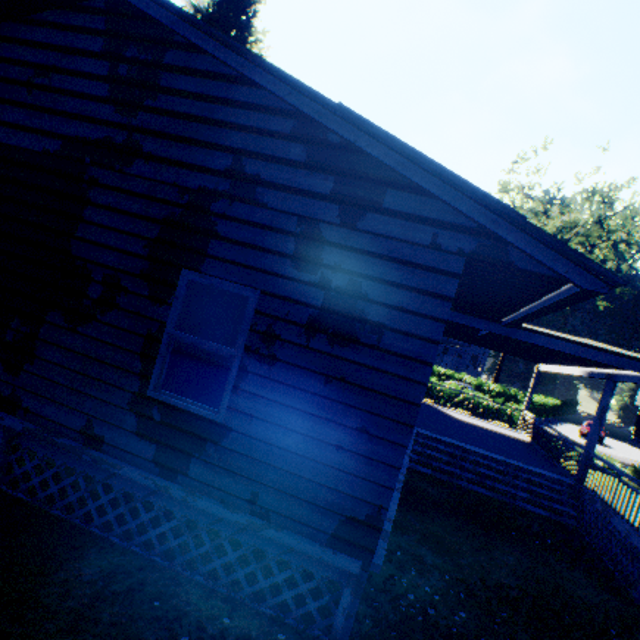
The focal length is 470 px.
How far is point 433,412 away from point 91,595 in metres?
17.4

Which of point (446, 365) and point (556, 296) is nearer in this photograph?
point (556, 296)

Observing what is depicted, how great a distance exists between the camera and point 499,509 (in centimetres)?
1199

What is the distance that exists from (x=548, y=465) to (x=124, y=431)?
14.3 meters

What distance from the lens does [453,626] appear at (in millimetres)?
5927

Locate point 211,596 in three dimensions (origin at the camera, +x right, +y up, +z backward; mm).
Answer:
(-1240, -3158, -5223)

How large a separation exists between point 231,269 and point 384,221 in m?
1.84

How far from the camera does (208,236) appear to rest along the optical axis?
5.64 metres

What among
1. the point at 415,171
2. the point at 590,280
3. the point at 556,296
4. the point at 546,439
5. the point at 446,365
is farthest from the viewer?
the point at 446,365

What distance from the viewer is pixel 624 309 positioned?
6888 centimetres

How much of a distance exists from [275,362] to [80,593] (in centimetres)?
309

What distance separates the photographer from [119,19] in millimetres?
6153

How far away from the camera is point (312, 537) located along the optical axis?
5078 millimetres

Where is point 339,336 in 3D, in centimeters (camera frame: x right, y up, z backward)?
(21, -18, -518)

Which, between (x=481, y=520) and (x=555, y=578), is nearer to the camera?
(x=555, y=578)

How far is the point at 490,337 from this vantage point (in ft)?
50.2

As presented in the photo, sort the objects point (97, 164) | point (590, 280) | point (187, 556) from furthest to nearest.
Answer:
1. point (97, 164)
2. point (187, 556)
3. point (590, 280)

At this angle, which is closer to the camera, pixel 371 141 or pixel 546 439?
pixel 371 141

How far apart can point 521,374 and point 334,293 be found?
80389 mm

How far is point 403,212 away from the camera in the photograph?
511 centimetres

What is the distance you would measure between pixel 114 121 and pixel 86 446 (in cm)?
411

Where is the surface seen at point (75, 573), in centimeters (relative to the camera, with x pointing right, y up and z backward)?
(-264, -274, -497)

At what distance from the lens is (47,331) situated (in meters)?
6.09
